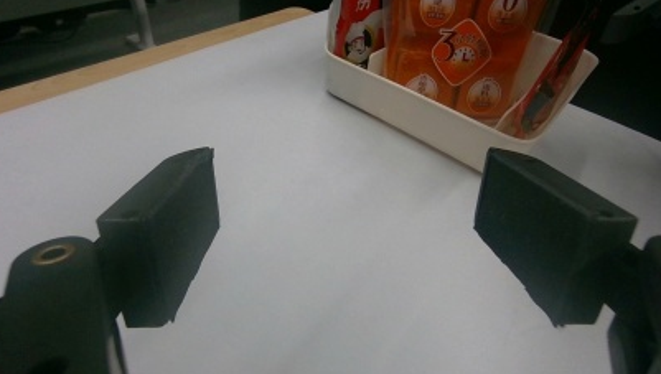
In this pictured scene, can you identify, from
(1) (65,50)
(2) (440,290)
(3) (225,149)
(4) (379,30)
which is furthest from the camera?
(1) (65,50)

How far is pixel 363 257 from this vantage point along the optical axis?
0.834ft

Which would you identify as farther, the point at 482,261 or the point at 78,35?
the point at 78,35

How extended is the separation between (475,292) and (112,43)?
208.0 cm

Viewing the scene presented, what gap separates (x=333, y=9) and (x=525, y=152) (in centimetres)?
21.9

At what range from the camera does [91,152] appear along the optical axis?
291 millimetres

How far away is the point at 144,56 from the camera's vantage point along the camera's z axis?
431mm

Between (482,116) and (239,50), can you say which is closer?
(482,116)

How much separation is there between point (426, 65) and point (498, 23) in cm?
7.4

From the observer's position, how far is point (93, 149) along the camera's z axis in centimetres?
29.4

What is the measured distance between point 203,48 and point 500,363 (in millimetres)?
445

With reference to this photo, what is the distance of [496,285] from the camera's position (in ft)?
0.830

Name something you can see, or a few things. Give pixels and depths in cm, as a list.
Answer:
- tray (439, 124): 32.6 cm

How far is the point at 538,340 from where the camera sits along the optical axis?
228 millimetres

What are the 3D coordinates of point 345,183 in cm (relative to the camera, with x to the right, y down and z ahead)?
(1.2, -0.3, 30.5)

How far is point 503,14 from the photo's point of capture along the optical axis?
328mm

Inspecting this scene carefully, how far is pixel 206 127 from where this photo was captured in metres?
0.335

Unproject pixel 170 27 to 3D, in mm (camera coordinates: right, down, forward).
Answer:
(-875, -875, 1935)
